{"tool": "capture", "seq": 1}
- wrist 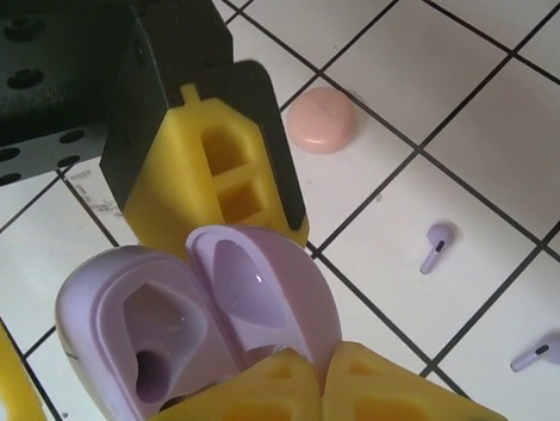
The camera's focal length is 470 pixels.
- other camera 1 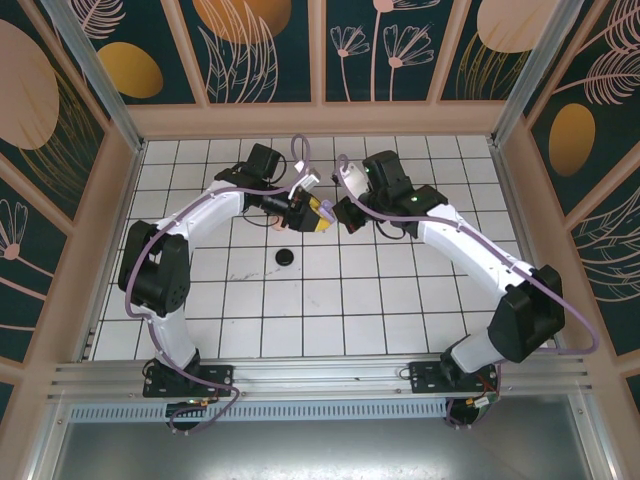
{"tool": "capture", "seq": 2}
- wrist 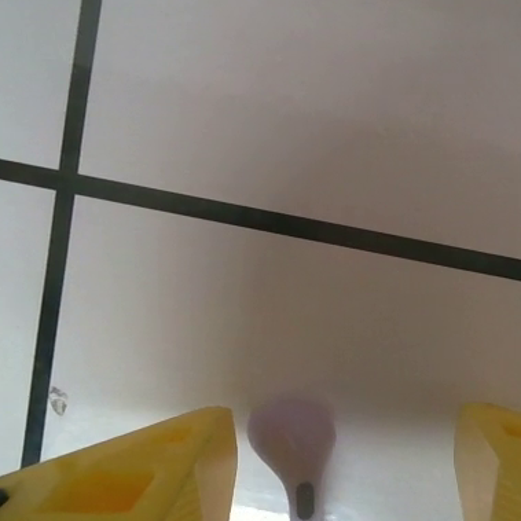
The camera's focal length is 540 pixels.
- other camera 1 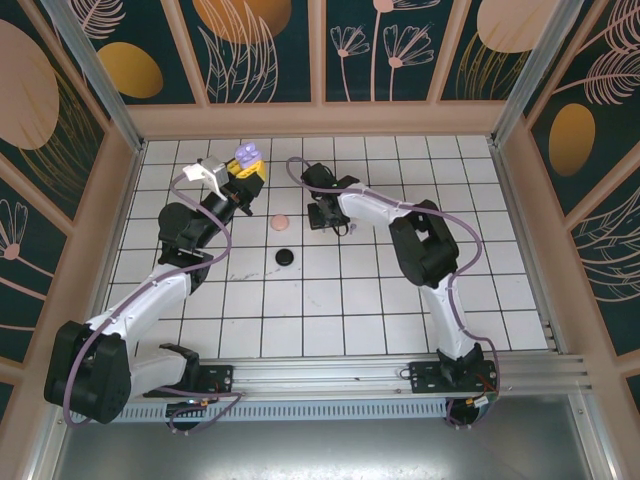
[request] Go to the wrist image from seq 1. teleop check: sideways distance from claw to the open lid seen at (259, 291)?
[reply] Left: 0.012 m
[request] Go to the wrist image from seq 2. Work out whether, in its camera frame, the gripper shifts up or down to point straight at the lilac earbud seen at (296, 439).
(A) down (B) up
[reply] (A)
